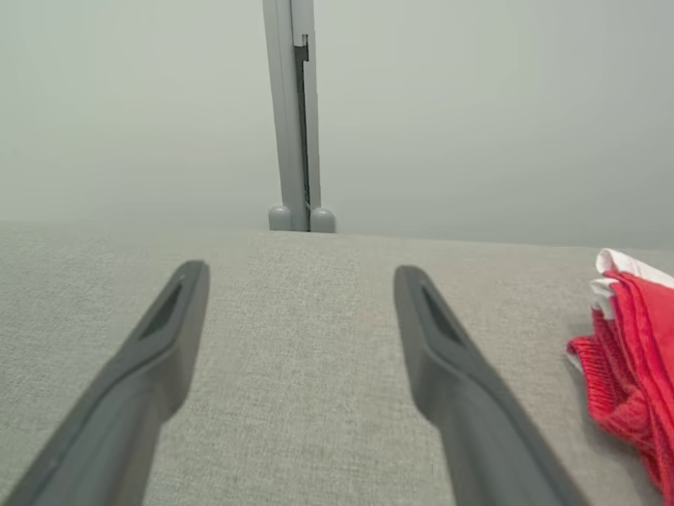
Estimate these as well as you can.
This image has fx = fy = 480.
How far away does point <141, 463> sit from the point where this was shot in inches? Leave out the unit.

2.7

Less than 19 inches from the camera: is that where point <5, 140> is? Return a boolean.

False

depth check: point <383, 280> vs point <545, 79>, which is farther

point <545, 79>

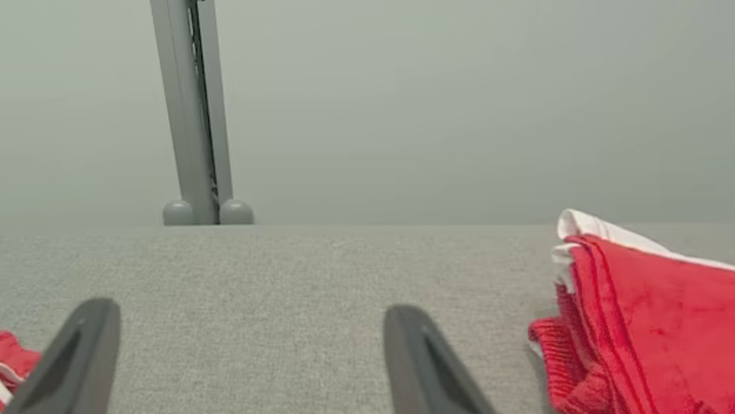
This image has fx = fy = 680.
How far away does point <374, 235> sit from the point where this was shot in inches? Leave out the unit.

18.9

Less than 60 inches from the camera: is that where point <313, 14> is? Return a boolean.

True

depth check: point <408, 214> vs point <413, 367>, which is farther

point <408, 214>

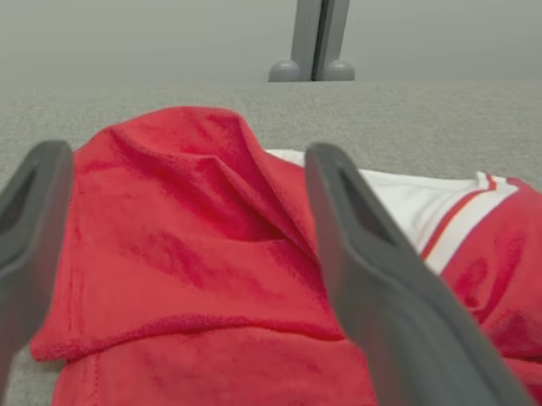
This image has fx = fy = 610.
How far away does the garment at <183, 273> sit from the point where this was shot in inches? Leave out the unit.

10.2

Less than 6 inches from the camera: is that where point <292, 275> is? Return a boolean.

False

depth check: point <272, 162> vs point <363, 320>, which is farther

point <272, 162>

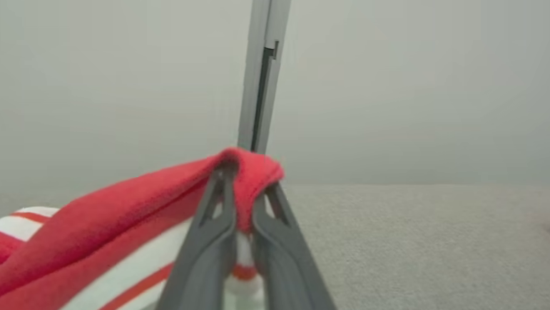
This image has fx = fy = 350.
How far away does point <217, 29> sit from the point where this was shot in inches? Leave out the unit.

24.0

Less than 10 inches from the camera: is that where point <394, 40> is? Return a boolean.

False

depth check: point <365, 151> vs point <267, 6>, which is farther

point <365, 151>

